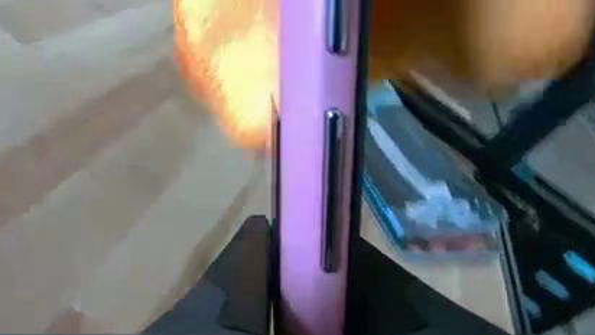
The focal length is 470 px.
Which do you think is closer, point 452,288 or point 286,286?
point 286,286

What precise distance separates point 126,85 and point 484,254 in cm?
34.6

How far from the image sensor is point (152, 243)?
0.241 metres

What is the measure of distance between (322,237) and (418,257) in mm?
328

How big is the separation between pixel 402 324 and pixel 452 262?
1.217 ft

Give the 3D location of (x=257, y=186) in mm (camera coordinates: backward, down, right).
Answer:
(-327, 14, -29)

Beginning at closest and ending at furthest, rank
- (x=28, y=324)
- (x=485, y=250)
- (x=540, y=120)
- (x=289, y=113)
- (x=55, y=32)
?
1. (x=289, y=113)
2. (x=28, y=324)
3. (x=55, y=32)
4. (x=485, y=250)
5. (x=540, y=120)

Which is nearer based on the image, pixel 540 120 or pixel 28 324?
pixel 28 324

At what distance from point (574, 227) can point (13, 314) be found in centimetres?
63.4

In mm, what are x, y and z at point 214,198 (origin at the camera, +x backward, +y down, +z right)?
(-292, 20, -53)

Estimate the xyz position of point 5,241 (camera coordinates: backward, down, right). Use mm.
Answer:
(-193, 33, -129)

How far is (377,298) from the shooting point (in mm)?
71

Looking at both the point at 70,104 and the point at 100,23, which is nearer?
the point at 70,104

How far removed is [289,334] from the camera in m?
0.076

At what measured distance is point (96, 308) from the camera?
7.82 inches

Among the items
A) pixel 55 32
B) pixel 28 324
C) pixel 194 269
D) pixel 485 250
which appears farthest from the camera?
pixel 485 250

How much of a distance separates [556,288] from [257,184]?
510mm

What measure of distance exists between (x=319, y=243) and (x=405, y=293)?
14 millimetres

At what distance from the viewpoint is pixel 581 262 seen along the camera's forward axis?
0.632 meters

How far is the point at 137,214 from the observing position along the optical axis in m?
0.248

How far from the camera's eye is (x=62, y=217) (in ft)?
0.717

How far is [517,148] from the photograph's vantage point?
59.3 centimetres

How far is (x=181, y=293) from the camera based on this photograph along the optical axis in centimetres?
23.0
